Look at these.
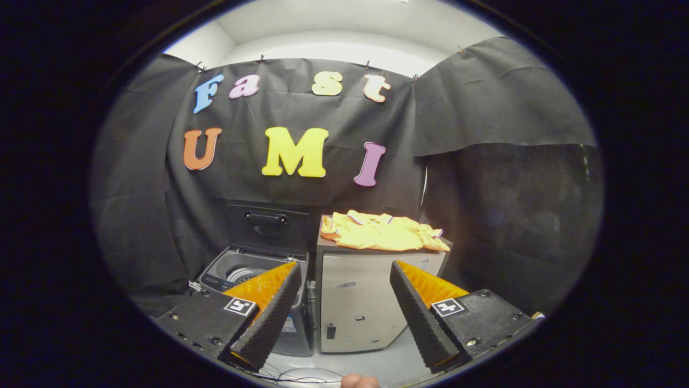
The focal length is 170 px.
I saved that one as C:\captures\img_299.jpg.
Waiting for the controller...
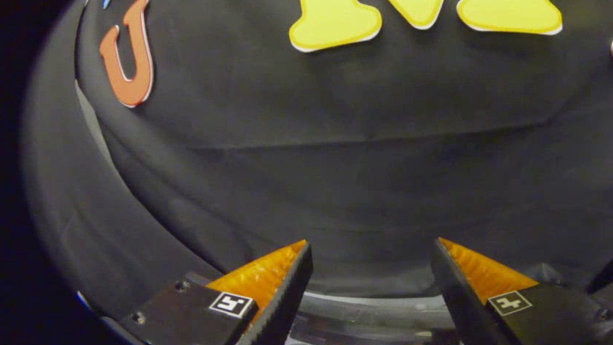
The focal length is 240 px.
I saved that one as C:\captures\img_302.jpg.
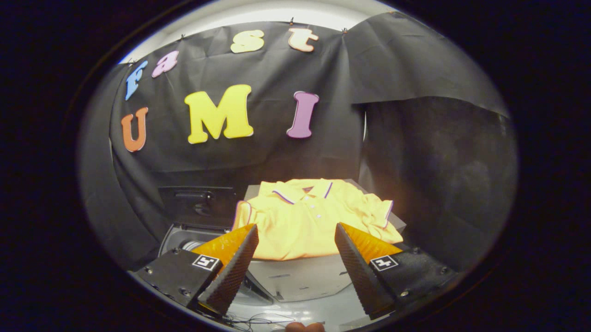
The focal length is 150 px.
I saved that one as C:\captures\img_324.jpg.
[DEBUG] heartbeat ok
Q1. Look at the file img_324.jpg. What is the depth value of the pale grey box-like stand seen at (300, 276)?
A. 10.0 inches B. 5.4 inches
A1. A

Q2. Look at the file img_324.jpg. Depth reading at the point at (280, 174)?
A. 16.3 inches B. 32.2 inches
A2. B

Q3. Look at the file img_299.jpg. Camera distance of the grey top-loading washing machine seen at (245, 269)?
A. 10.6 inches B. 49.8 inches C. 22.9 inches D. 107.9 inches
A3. C

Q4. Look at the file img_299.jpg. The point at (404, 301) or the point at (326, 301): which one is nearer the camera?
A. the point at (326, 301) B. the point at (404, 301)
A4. B

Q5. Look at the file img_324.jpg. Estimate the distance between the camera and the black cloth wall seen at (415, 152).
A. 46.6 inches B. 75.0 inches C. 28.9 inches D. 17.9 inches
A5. D

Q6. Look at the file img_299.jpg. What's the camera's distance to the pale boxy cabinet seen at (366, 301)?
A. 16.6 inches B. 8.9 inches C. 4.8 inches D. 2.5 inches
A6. A

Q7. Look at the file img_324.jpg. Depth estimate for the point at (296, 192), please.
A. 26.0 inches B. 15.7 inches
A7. B

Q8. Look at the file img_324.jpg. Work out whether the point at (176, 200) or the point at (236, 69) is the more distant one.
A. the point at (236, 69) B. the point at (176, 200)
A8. A

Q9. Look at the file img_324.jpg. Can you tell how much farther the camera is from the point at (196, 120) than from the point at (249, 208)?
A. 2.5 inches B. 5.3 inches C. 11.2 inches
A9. C

